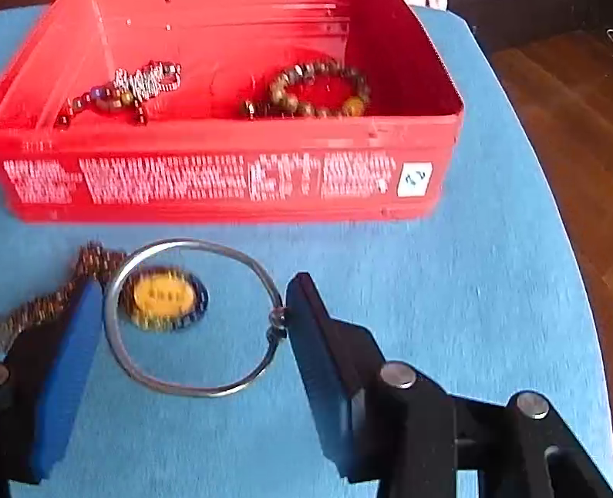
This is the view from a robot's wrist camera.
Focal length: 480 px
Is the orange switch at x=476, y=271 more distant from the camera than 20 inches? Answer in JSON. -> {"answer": null}
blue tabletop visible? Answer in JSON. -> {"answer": true}
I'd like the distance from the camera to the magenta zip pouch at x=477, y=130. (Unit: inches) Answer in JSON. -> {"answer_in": null}
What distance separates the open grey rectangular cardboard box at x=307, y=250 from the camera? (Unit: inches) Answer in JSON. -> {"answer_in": null}
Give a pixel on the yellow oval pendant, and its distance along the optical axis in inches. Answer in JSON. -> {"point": [164, 298], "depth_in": 8.3}
